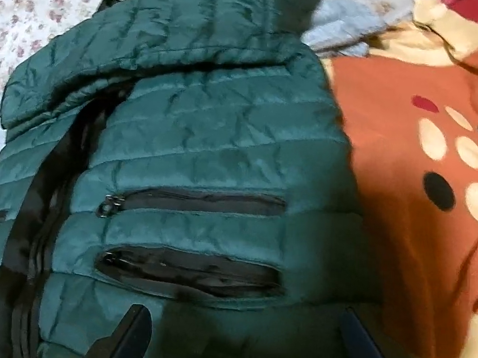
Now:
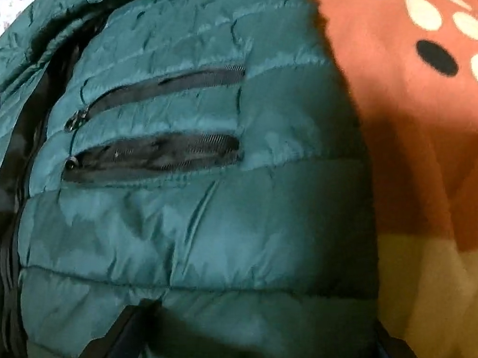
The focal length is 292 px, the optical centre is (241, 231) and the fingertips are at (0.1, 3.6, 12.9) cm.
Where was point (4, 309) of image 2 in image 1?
out of view
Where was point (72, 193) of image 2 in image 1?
[111, 289]
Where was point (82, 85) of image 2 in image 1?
[115, 166]
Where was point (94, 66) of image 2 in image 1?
[127, 147]
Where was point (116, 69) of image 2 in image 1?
[154, 162]
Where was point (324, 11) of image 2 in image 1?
[350, 136]
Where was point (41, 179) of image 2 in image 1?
[69, 258]
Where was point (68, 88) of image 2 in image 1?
[96, 161]
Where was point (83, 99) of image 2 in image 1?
[115, 183]
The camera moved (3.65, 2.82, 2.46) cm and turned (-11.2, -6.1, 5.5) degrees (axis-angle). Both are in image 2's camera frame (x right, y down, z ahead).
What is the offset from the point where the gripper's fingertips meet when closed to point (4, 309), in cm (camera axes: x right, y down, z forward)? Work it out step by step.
In image 1: out of view, so can't triangulate
Depth ≈ 16.3 cm
Right of the camera ≈ -18.3 cm
Down from the camera ≈ 6.0 cm
Offset = (right, down, depth) − fingertips = (-18.3, 6.0, 16.3) − (0.1, 3.6, 12.9) = (-18.4, 2.4, 3.4) cm
Between the fingers? no
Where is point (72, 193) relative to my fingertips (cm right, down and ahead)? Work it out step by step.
In image 1: (111, 289)
Lens distortion: too large to triangulate
Depth ≈ 13.7 cm
Right of the camera ≈ -9.1 cm
Down from the camera ≈ -2.0 cm
Offset = (right, down, depth) − fingertips = (-9.1, -2.0, 13.7) − (0.1, 3.6, 12.9) = (-9.2, -5.6, 0.8) cm
Between the fingers? no
